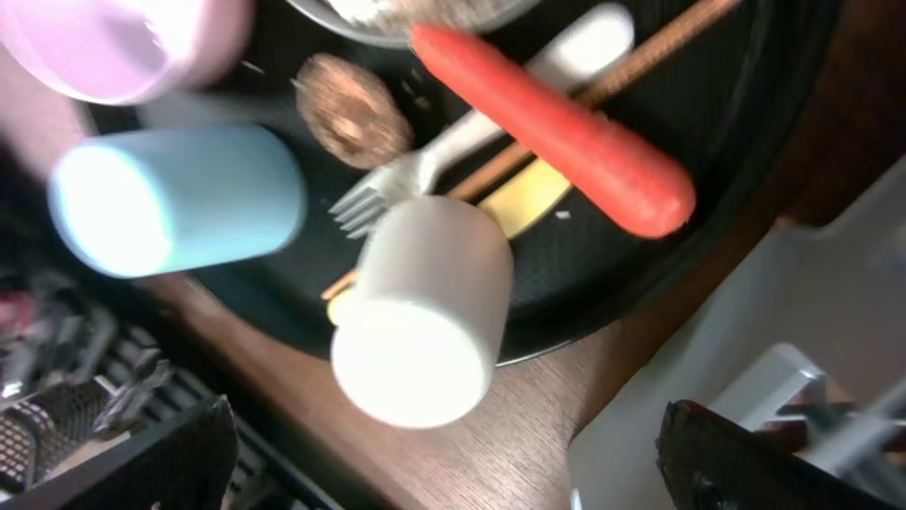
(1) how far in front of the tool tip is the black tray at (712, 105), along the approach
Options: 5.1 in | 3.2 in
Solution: 5.1 in
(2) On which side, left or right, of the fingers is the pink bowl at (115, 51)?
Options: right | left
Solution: left
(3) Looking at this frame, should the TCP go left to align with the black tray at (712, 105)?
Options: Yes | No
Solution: No
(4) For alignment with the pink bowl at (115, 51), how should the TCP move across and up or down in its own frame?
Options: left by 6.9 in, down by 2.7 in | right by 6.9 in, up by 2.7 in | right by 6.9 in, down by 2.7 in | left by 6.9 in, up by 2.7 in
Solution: left by 6.9 in, up by 2.7 in
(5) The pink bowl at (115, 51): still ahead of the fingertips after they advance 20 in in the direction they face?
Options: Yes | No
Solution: No
